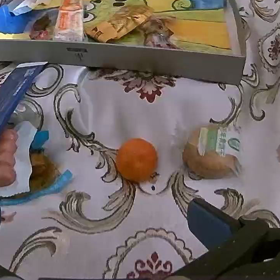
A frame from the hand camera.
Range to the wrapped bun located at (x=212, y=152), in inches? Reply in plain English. From where the picture was taken, the wrapped bun located at (x=212, y=152) is about 9.5 inches away.
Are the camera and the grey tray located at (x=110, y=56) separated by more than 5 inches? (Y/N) Y.
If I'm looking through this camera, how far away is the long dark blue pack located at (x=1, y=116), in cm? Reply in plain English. The estimated depth of the long dark blue pack located at (x=1, y=116) from the camera is 24.5 centimetres.
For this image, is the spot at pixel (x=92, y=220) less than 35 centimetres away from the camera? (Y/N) Y.
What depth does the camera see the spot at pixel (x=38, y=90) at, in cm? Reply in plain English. The depth of the spot at pixel (x=38, y=90) is 28.7 centimetres.
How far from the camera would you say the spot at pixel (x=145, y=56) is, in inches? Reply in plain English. In this image, the depth of the spot at pixel (x=145, y=56) is roughly 11.5 inches.
